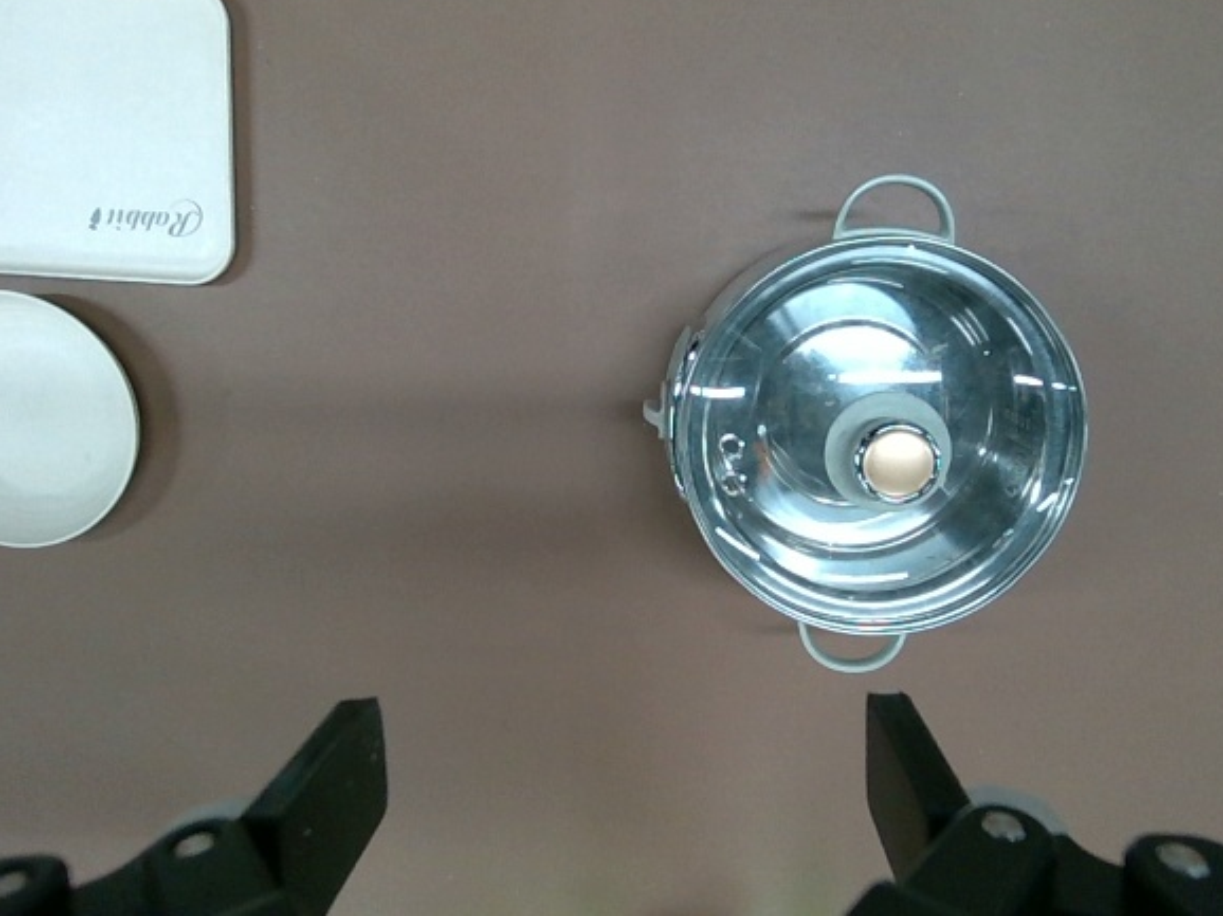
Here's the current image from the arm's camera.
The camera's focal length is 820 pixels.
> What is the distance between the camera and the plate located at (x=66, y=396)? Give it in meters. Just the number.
0.635
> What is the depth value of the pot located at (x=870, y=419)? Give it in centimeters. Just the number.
44.7
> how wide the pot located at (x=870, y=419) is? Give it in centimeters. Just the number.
24.2
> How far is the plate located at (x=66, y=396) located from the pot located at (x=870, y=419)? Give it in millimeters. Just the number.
614
